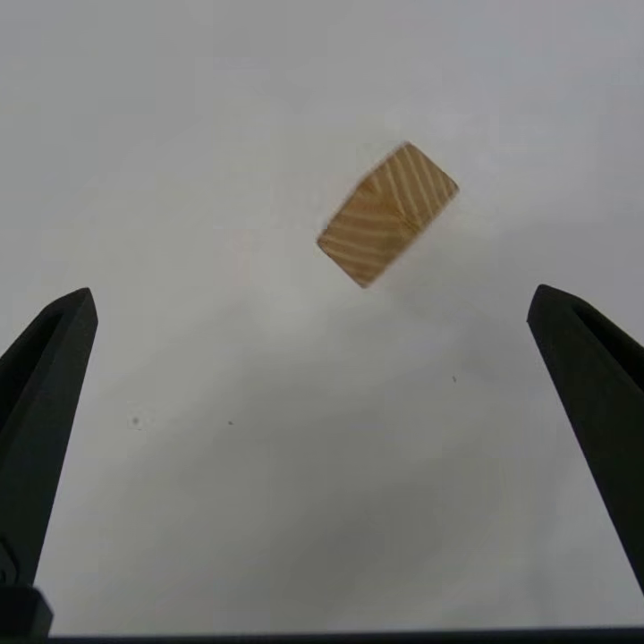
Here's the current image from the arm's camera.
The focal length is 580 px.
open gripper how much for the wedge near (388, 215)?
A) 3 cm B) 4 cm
A) 3 cm
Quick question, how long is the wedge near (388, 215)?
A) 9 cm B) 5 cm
B) 5 cm
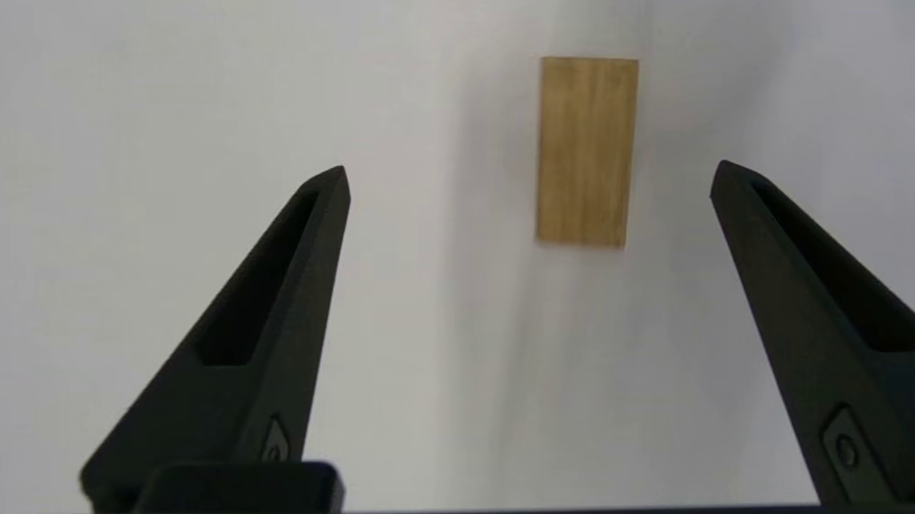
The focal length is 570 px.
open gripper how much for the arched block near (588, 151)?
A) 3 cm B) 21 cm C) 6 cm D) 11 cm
A) 3 cm
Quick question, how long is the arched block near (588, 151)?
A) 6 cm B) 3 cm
A) 6 cm
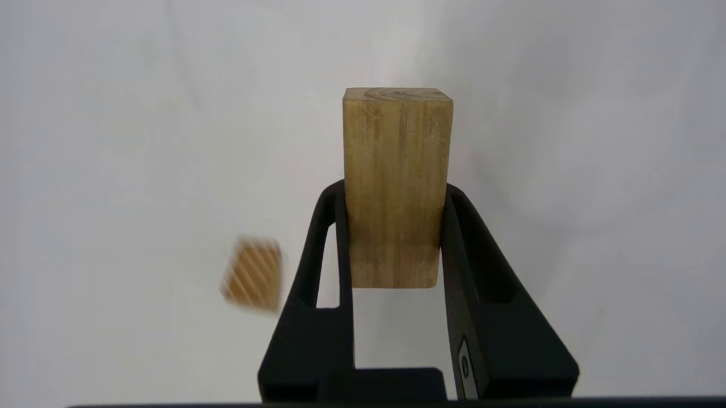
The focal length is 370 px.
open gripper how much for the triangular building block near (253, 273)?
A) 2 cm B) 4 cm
B) 4 cm
